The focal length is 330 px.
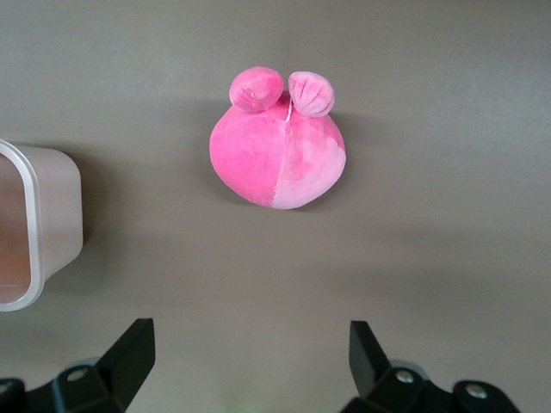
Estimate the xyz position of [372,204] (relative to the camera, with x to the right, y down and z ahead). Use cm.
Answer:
(15.4, -0.6, 54.2)

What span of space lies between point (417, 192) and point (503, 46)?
242 millimetres

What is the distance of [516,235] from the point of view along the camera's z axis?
539 mm

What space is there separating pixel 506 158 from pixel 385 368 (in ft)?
1.740

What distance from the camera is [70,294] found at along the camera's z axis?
1.983 feet

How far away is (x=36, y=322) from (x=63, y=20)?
0.531 m

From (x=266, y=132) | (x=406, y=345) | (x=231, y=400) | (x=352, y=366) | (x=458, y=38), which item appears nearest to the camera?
(x=352, y=366)

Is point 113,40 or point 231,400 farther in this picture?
point 231,400

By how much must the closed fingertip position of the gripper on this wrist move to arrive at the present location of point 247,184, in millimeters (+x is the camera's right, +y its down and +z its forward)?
(-28, -90, 266)

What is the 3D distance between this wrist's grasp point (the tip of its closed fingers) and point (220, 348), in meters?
0.499

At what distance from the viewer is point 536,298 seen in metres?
0.559

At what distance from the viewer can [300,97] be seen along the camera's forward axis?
35.7cm

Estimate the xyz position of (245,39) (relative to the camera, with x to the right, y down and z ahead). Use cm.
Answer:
(-4.8, -25.5, 50.1)

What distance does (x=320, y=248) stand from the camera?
1.843 feet

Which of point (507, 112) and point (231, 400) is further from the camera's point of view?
point (231, 400)

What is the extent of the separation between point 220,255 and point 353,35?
0.406 meters

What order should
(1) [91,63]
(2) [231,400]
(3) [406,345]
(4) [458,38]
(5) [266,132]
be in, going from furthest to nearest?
1. (2) [231,400]
2. (3) [406,345]
3. (1) [91,63]
4. (4) [458,38]
5. (5) [266,132]

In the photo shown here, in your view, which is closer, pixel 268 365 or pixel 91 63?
pixel 91 63

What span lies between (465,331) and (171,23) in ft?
2.302

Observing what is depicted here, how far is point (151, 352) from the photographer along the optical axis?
154 mm

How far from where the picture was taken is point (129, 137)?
54.0 cm

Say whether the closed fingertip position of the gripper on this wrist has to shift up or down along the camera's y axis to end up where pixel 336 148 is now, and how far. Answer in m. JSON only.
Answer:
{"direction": "up", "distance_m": 0.136}

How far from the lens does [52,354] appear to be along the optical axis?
633mm

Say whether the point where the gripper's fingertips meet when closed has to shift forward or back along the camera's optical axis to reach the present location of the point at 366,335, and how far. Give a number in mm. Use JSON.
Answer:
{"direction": "back", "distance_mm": 31}

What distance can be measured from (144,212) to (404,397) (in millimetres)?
541

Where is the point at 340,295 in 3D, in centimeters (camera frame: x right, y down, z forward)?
(10.9, 15.2, 57.7)

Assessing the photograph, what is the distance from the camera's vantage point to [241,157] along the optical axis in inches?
16.24
